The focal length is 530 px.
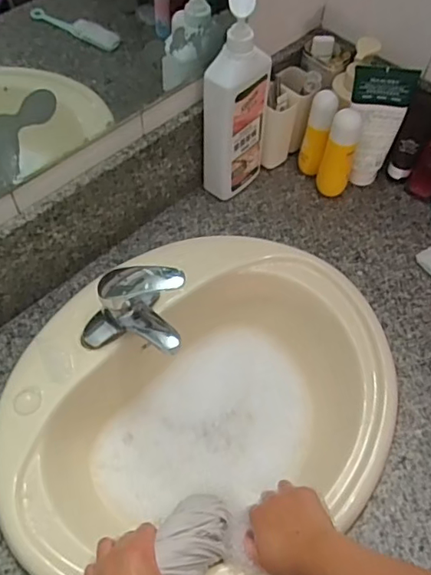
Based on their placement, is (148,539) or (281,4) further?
(281,4)

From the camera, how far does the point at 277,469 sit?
0.724 meters

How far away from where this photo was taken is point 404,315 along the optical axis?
758mm

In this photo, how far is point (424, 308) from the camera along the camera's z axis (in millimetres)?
765

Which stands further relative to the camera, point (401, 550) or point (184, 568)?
point (401, 550)

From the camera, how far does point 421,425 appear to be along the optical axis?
26.20 inches

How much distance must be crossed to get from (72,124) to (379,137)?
0.530 m

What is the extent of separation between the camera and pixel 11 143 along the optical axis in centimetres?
58.0

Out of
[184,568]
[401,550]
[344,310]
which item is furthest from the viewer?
[344,310]

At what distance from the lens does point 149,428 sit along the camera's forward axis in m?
0.769

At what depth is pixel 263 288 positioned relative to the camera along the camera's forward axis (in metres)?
0.785

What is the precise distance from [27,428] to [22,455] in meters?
0.031

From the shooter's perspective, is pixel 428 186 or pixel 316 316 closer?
pixel 316 316

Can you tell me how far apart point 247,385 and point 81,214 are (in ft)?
1.120

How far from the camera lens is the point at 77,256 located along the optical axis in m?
0.769

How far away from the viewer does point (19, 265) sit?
2.246 ft

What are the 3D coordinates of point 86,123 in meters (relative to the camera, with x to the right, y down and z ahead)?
(-0.233, -0.296, 0.968)

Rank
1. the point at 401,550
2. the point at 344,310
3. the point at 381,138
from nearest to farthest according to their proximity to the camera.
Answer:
the point at 401,550, the point at 344,310, the point at 381,138

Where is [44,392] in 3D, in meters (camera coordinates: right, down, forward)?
(-0.214, 0.132, 0.663)

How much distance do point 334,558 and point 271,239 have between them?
1.581ft

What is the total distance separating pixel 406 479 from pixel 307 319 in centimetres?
25.1

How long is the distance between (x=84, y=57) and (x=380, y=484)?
93.3cm

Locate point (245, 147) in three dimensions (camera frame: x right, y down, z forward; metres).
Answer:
(0.045, -0.214, 0.819)
